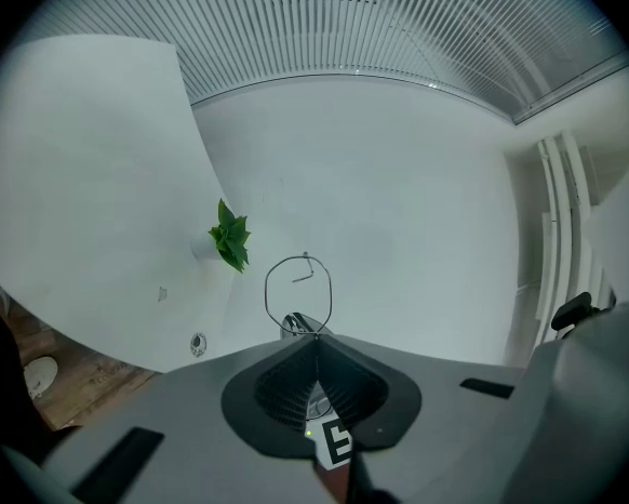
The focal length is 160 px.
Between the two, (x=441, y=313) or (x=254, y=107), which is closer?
(x=254, y=107)

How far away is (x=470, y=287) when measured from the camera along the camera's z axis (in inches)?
25.27

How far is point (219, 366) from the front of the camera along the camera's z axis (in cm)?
6.3

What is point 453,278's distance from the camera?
64.8 centimetres

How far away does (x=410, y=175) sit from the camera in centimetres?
64.5

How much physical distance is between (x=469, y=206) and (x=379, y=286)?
2.224 ft

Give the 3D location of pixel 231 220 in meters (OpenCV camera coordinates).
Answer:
(-0.217, -0.084, 0.402)

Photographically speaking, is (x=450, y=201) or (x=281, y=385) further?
(x=450, y=201)

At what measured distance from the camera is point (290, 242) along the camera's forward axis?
67.6 cm

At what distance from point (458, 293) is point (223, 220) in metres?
1.030

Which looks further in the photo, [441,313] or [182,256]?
[441,313]

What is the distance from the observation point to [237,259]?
0.391 metres

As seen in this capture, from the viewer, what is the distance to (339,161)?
65.3 cm

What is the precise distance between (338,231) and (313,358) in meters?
0.610

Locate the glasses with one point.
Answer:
[291,323]

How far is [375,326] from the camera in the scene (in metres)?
0.621

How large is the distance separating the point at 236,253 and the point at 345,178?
1.768 ft

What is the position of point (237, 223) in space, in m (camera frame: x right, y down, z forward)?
(-0.208, -0.077, 0.416)
